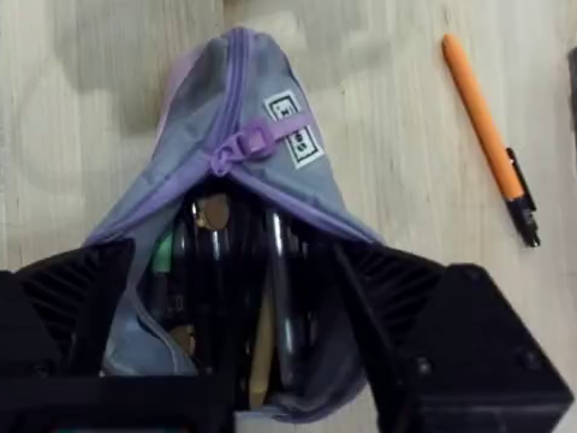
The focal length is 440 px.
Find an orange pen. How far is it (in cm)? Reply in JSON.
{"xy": [501, 158], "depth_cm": 27.7}
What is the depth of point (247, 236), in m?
0.24
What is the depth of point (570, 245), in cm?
28.6
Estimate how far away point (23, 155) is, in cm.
26.6
